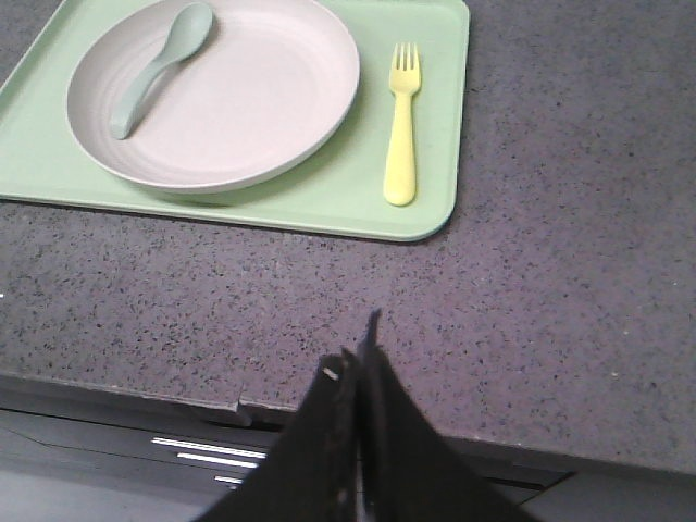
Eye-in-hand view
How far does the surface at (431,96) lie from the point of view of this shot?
425 mm
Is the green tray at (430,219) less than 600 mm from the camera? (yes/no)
Yes
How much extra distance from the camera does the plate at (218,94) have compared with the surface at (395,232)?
81 mm
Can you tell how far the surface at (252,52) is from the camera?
462 mm
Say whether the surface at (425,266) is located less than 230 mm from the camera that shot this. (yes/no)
No
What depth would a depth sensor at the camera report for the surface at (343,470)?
72 mm
